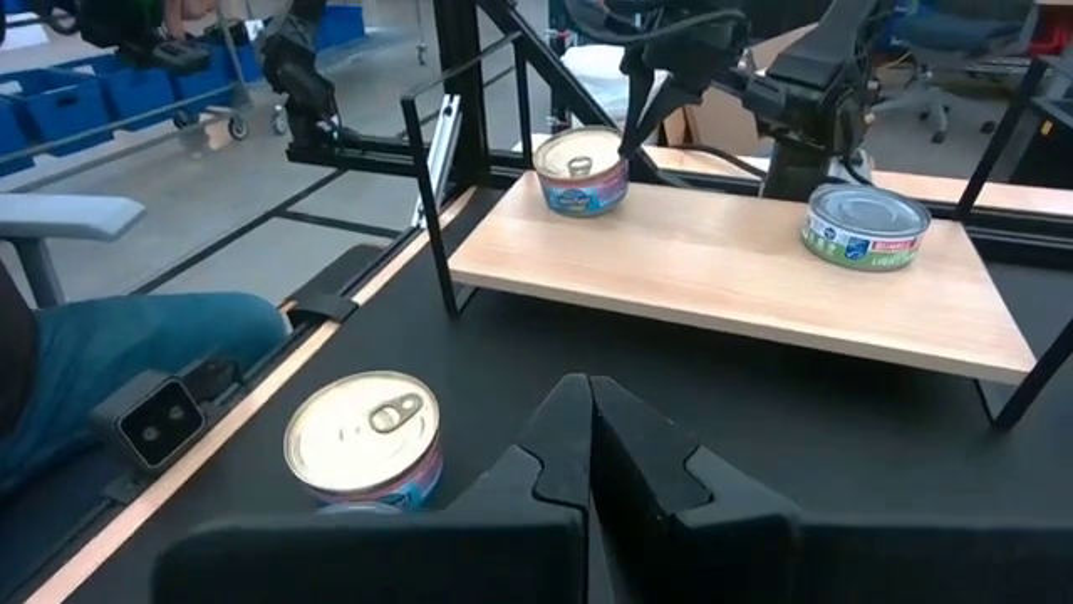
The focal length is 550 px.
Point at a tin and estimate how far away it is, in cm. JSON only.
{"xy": [582, 170], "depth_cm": 47.2}
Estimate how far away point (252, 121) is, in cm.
340.3
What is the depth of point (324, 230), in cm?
233.9
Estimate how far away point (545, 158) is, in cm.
48.6
